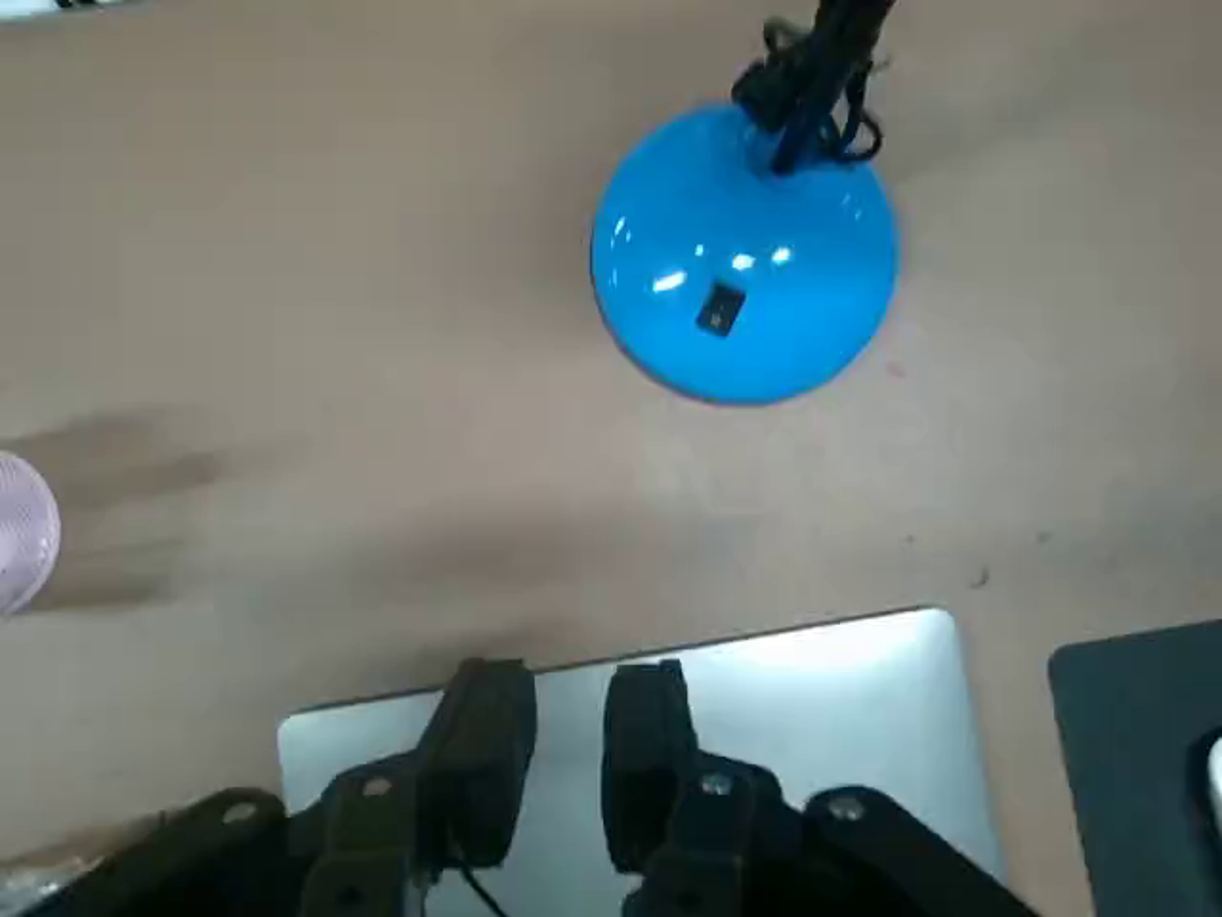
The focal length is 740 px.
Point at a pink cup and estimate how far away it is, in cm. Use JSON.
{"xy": [21, 533], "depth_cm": 32.2}
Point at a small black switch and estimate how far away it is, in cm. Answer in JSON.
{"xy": [720, 312], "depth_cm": 30.8}
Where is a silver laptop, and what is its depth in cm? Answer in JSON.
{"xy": [783, 705], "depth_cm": 32.6}
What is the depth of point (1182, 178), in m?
0.343
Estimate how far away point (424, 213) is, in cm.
34.6
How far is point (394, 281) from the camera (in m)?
0.344
